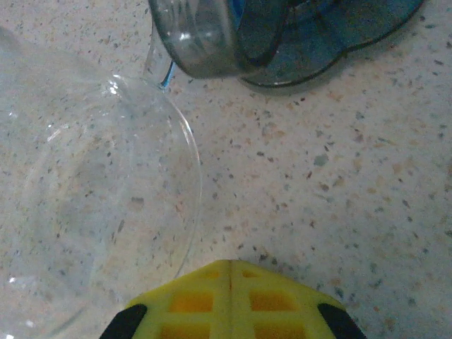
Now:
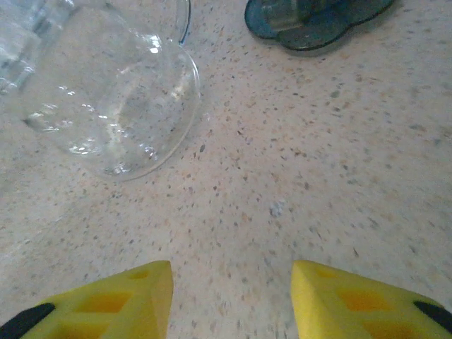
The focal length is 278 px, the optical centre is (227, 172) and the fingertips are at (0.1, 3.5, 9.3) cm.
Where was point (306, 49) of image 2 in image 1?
[275, 85]
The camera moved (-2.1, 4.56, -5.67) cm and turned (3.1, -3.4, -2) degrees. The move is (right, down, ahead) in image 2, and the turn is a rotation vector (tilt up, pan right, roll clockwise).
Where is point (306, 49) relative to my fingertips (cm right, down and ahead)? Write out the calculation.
In image 1: (275, 85)
Lens distortion: small
Without the rotation = (275, 85) rotated by (-3.1, 3.4, 2) degrees = (294, 102)
Shift in y = 102 - 49 = 53 px
Pixels from centre = 102 - 172 = -70 px
Depth = (focal length · move down - pixels from centre · move ahead) / shift = (278 · 4.56 - (-70) · (-5.67)) / 53 = (1267.68 - 396.9) / 53 = 870.78 / 53 = 16.4 cm
Right of the camera = (x - centre x) · depth / focal length = (306 - 227) · 16.4 / 278 = 4.7 cm
Down from the camera = (y - centre y) · depth / focal length = (49 - 172) · 16.4 / 278 = -7.3 cm
From the fingertips = (right, down, depth) - fingertips = (4.7, -7.3, 16.4) - (0.1, 3.5, 9.3) = (4.6, -10.8, 7.1) cm
Would the fingertips close on that exact spot? no
